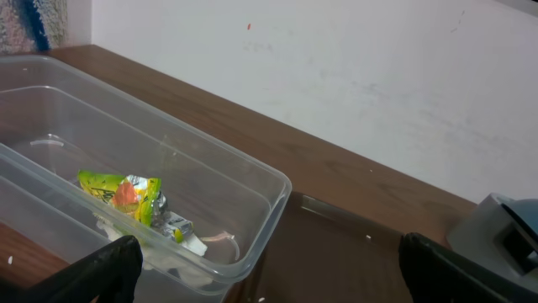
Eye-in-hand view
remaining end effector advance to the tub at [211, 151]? Around 186mm.
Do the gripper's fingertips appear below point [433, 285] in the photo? No.
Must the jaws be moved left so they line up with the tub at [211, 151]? Yes.
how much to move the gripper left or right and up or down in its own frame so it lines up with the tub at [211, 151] Left 62mm, down 53mm.
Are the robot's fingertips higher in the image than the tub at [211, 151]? No.
